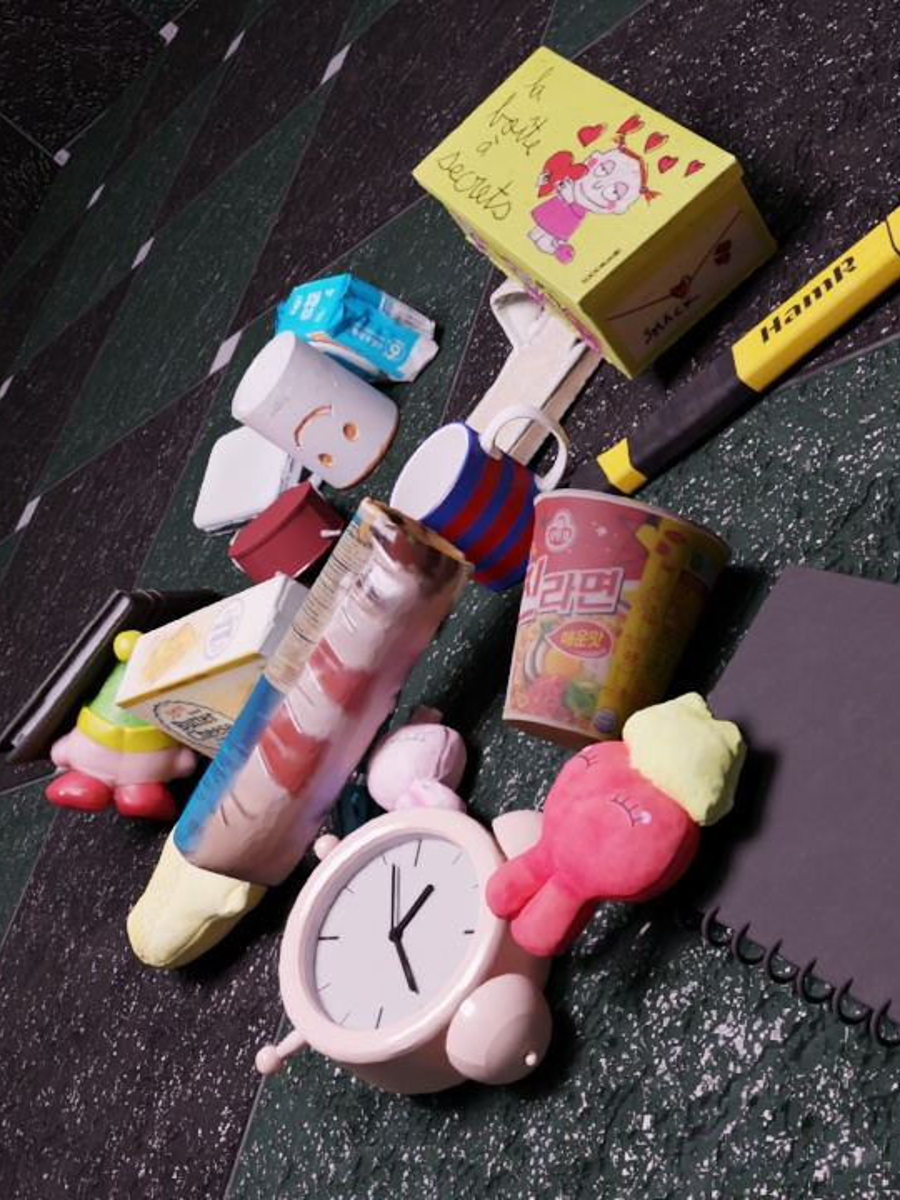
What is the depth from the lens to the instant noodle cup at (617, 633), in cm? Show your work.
Opposite edges: (640, 501), (559, 744)
True size across the view ≈ 12.5 cm
Size in pixels = √((640 − 559)² + (744 − 501)²) = 256 px
Focal length ≈ 1530 px
Distance from the camera = focal length × true size / size in pixels = 1530 × 12.5 / 256 = 74.7 cm
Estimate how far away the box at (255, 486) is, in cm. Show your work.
Opposite edges: (193, 524), (286, 452)
True size across the view ≈ 10.2 cm
Size in pixels = √((286 − 193)² + (524 − 452)²) = 118 px
Distance from the camera = focal length × true size / size in pixels = 1530 × 10.2 / 118 = 132.3 cm
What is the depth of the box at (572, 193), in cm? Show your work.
Opposite edges: (496, 89), (714, 308)
True size across the view ≈ 18.8 cm
Size in pixels = √((714 − 496)² + (308 − 89)²) = 309 px
Distance from the camera = focal length × true size / size in pixels = 1530 × 18.8 / 309 = 93.1 cm
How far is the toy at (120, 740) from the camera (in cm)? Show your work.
Opposite edges: (130, 629), (130, 816)
True size across the view ≈ 13.9 cm
Size in pixels = 816 − 629 = 187 px
Distance from the camera = focal length × true size / size in pixels = 1530 × 13.9 / 187 = 113.7 cm
